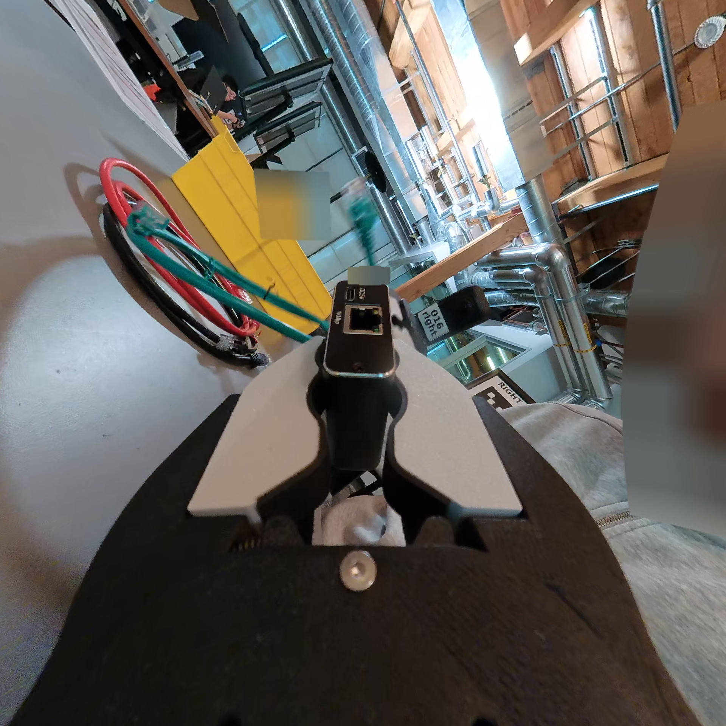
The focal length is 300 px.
Prompt: distance camera pixel (x=506, y=124)
A. 90.2 in B. 181.6 in C. 736.3 in D. 365.6 in
Response: A.

Prompt: Less than 6.5 in between the lens and pixel (x=333, y=400)?
A. No B. Yes
Response: B.

Prompt: What distance is there between pixel (x=333, y=400) and pixel (x=290, y=103)?
A. 53.2 in B. 28.3 in C. 15.0 in
Response: A.

Prompt: Could you work out the distance between pixel (x=96, y=542) and pixel (x=608, y=292)?
A. 128.7 in B. 33.5 in C. 82.2 in D. 52.5 in
Response: A.

Prompt: Pixel (x=290, y=103) is how far from the camera?
A. 41.9 in B. 25.4 in
Response: A.

Prompt: distance pixel (x=159, y=335) and pixel (x=506, y=124)
A. 118.2 in B. 243.0 in C. 57.5 in
Response: A.

